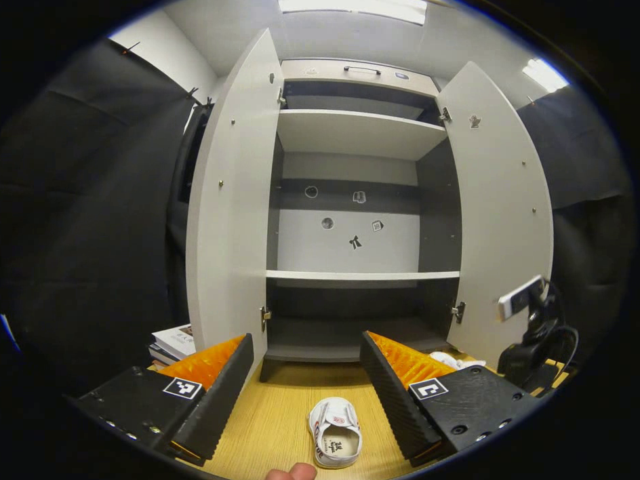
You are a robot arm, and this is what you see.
### Determine the distance from point (365, 189) to point (398, 94). Give it in cm.
roughly 39.2 cm

### Along the viewing direction, how far away is point (421, 131) in cm?
roughly 47.9 cm

### Point (362, 305) to point (393, 377), how far in cm?
roughly 60.8 cm

### Judging from the image, how far is point (308, 391) from point (487, 171) in cm?
roughly 67.0 cm

### Now determine: point (362, 305) or point (393, 377), which is farther from the camera?
point (362, 305)

### please estimate depth for point (487, 171)
Give it in cm.
roughly 32.3 cm

### What's the distance to point (365, 189) from the camera position in cm?
roughly 70.4 cm

